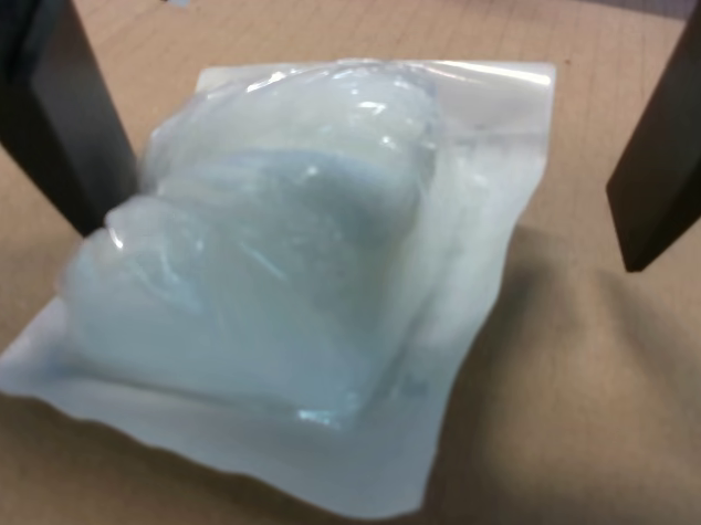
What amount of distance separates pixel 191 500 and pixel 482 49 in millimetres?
142

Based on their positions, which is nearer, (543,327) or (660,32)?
(543,327)

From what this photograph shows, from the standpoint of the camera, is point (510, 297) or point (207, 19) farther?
point (207, 19)

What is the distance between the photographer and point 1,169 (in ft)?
0.45

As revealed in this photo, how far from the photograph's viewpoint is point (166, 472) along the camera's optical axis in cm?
9.4

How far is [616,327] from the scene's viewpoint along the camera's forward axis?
0.12 meters

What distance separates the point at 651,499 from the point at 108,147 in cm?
9.2

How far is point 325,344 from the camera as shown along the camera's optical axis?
0.09 meters

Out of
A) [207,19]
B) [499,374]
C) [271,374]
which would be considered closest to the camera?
[271,374]

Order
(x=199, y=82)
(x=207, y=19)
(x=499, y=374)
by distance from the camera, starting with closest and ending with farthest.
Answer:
(x=499, y=374) → (x=199, y=82) → (x=207, y=19)

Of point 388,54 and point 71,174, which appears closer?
point 71,174

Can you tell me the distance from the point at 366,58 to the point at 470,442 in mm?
112

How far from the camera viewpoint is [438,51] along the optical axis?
0.601ft

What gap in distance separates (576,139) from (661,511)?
0.294 ft

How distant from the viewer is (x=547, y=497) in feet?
0.32

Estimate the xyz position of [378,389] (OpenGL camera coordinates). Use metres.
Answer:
(0.004, -0.017, -0.090)

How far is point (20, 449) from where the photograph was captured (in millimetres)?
95

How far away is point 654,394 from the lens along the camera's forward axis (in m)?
0.11

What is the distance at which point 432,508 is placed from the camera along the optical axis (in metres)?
0.09

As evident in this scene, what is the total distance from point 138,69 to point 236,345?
10.5 cm

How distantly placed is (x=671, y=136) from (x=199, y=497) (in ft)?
0.27

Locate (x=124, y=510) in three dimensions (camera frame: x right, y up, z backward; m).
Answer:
(-0.030, -0.033, -0.091)

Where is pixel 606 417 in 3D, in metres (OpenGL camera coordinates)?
(0.040, -0.024, -0.107)
